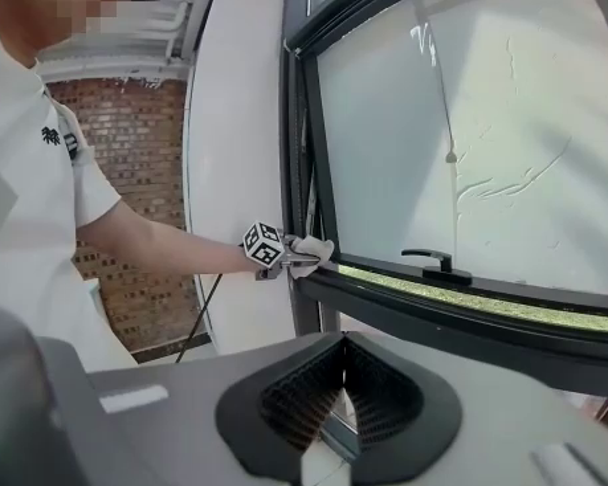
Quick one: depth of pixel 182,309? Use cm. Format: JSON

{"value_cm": 166.4}

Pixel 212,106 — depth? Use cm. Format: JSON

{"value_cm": 49.8}

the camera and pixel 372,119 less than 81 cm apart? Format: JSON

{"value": true}

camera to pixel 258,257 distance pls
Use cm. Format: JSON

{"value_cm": 48.2}

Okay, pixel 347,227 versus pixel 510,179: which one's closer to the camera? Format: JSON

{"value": "pixel 510,179"}

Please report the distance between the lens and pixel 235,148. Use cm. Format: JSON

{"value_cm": 55.3}

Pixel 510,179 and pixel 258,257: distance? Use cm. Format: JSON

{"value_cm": 56.5}

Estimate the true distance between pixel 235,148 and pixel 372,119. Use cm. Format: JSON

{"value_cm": 39.7}

